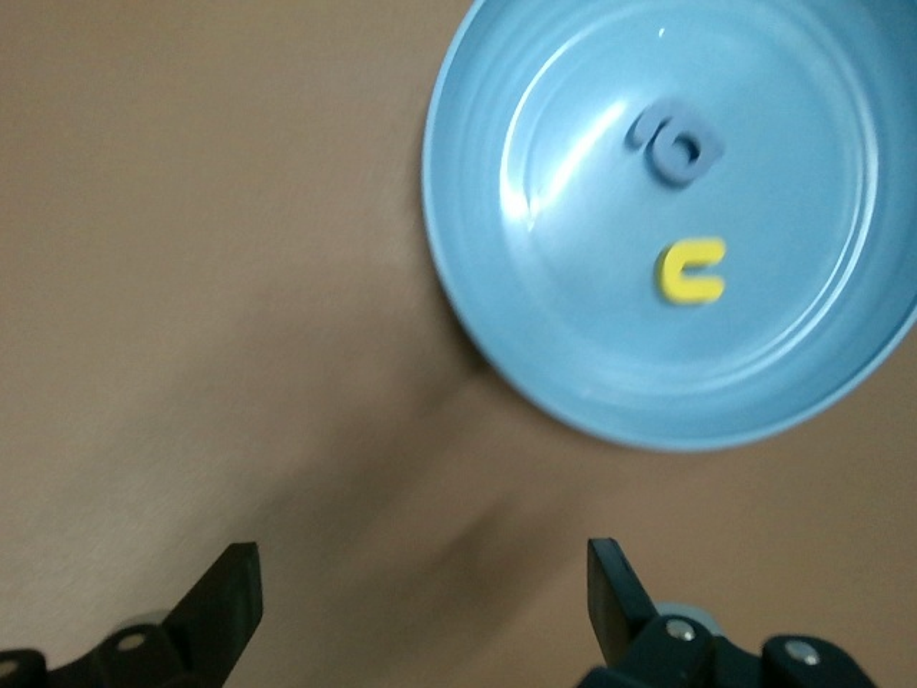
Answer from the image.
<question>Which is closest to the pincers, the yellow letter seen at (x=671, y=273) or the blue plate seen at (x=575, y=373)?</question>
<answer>the blue plate</answer>
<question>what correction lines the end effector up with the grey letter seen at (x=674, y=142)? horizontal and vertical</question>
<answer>right by 0.092m, then up by 0.131m</answer>
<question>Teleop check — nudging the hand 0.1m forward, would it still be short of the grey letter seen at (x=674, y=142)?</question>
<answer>no</answer>
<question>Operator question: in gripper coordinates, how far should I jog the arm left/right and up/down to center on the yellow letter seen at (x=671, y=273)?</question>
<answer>right by 0.092m, then up by 0.082m</answer>
